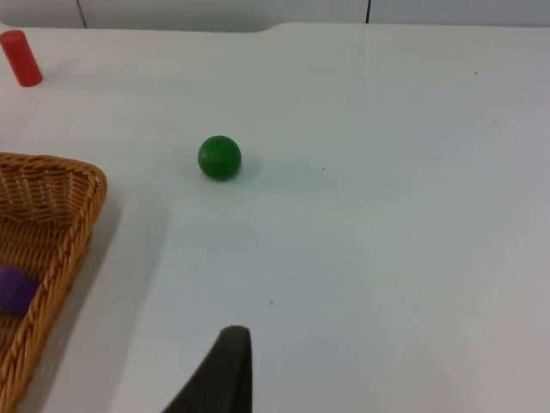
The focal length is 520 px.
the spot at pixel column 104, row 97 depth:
63 centimetres.
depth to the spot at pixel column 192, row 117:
61 centimetres.
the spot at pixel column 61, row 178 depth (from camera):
47 centimetres.
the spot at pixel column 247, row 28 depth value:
77 centimetres.
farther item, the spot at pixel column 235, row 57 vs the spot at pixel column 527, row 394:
The spot at pixel column 235, row 57.
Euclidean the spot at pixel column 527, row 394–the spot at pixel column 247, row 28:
60 centimetres.
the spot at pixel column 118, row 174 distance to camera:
55 centimetres.
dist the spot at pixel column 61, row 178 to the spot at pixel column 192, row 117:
19 centimetres.
